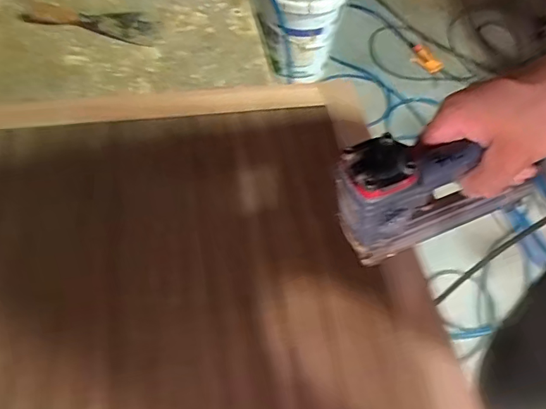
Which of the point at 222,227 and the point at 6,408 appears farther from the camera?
the point at 222,227

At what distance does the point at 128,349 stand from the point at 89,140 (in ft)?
0.857

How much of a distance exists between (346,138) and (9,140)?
0.399m

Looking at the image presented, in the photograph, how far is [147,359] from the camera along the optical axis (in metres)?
0.418

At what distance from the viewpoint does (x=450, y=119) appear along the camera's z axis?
346mm

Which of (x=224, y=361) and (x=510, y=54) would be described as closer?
(x=224, y=361)

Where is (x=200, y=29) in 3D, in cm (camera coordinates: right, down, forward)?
(-11.6, -27.9, 75.0)

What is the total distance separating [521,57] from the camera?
1.980 metres

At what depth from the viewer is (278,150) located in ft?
1.892

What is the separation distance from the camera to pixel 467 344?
1.198m

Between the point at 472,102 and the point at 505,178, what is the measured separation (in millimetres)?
61

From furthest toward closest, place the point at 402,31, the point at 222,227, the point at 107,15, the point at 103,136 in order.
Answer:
1. the point at 402,31
2. the point at 107,15
3. the point at 103,136
4. the point at 222,227

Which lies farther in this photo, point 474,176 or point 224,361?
point 224,361

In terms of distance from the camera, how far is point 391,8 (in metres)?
2.187

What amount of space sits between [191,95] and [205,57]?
0.119 m

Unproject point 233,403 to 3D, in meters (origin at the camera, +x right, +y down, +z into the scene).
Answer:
(-0.034, 0.172, 0.405)

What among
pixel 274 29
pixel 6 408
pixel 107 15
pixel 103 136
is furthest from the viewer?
pixel 274 29

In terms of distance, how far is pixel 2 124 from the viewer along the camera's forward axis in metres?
0.584

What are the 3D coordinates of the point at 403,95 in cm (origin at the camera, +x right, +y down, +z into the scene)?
(48.1, -40.4, 173.1)

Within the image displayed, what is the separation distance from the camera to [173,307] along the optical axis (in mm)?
442

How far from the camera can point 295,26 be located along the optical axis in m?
1.537

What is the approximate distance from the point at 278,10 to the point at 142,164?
106.8 centimetres
